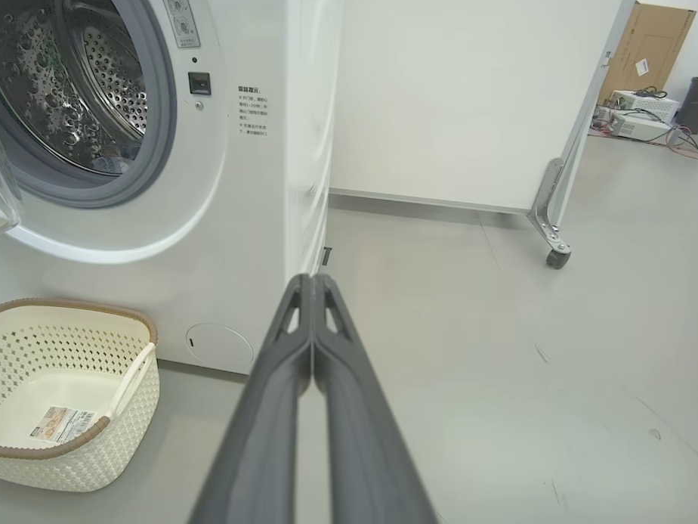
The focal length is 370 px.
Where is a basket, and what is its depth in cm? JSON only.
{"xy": [41, 413], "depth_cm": 59.1}
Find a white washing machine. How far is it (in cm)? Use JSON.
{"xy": [165, 131], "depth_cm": 42.6}
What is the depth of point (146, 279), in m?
0.546
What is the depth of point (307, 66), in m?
0.430
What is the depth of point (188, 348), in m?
0.630
